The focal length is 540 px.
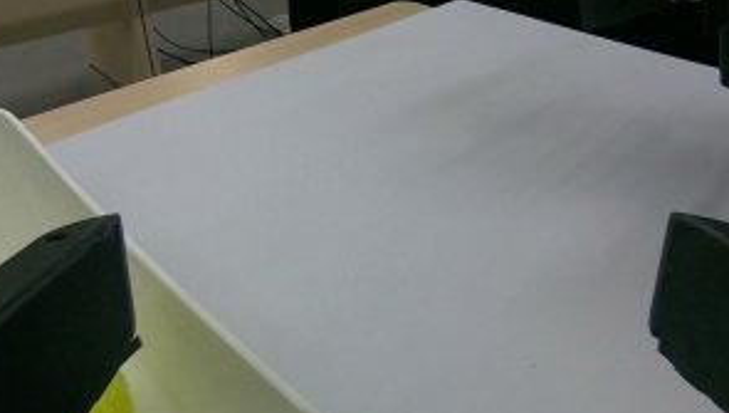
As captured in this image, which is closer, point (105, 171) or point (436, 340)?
point (436, 340)

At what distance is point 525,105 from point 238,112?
260 millimetres

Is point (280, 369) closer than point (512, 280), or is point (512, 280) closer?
point (280, 369)

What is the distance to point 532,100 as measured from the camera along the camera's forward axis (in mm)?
505

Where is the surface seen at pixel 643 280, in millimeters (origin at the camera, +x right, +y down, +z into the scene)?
(164, 43, 319)

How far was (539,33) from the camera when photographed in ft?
2.16

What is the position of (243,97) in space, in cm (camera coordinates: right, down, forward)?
(-10.9, -9.8, 47.8)

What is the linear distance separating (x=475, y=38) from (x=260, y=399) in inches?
22.27

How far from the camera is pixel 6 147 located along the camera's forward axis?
0.834 feet

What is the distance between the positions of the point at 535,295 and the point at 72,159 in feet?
1.10

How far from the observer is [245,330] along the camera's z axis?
27.4 centimetres

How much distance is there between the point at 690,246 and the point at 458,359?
196 millimetres

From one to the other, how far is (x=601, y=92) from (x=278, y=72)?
1.039 ft

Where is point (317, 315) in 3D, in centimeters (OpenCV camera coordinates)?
(-2.5, 5.7, 28.5)

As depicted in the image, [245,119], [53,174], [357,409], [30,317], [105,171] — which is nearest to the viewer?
[30,317]

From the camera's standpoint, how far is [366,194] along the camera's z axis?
37.3 cm

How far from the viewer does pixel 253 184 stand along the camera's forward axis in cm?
37.4

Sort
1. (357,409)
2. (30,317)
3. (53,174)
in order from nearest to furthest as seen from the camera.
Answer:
(30,317)
(53,174)
(357,409)

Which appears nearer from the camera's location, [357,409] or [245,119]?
[357,409]

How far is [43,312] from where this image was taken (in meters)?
0.06

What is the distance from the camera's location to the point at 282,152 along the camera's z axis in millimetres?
409

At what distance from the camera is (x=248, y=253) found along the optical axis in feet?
1.05

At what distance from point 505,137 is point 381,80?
14.4cm
